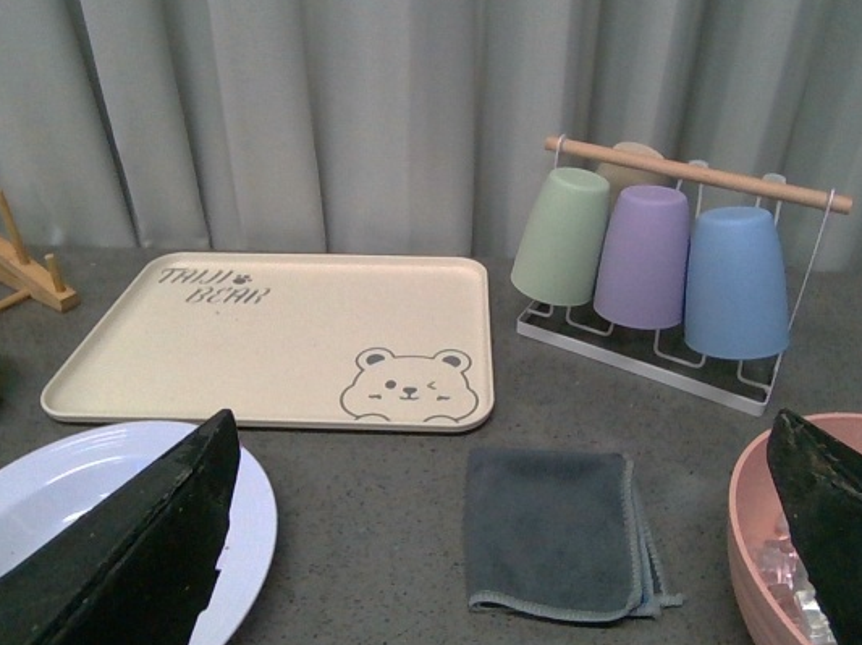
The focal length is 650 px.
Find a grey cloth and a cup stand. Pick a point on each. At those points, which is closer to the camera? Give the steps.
Grey cloth: pixel (553, 527), depth ≈ 43.0 cm
Cup stand: pixel (692, 186), depth ≈ 57.3 cm
Compare the depths: 43.0 < 57.3
Closer: grey cloth
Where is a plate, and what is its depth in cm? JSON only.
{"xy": [18, 524], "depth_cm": 41.1}
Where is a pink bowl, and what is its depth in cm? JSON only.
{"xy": [746, 550], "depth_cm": 31.9}
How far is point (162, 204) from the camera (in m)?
0.76
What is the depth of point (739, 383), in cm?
56.6
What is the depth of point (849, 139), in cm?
69.7
